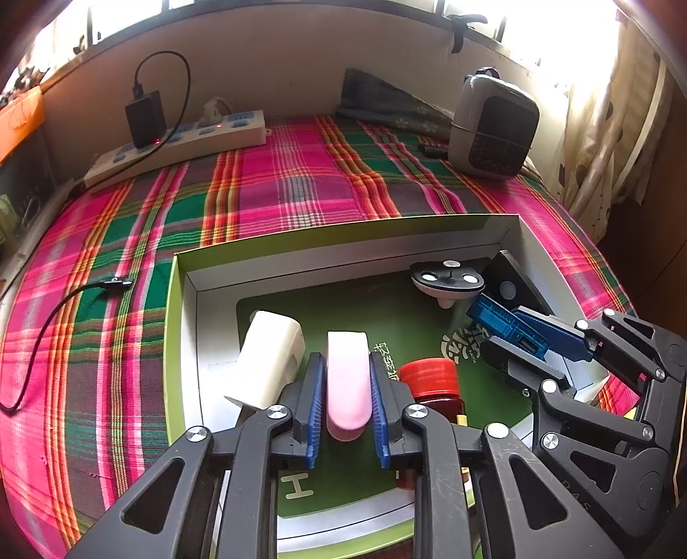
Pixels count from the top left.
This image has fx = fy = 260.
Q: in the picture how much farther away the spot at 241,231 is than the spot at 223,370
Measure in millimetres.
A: Something like 60 millimeters.
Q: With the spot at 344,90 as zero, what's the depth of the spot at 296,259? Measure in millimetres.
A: That's about -175 millimeters.
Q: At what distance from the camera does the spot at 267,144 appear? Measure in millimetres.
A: Depth: 272 millimeters.
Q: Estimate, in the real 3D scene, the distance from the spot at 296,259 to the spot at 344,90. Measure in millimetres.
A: They're about 341 millimeters apart.
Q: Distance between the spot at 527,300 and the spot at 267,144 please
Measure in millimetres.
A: About 307 millimeters apart.
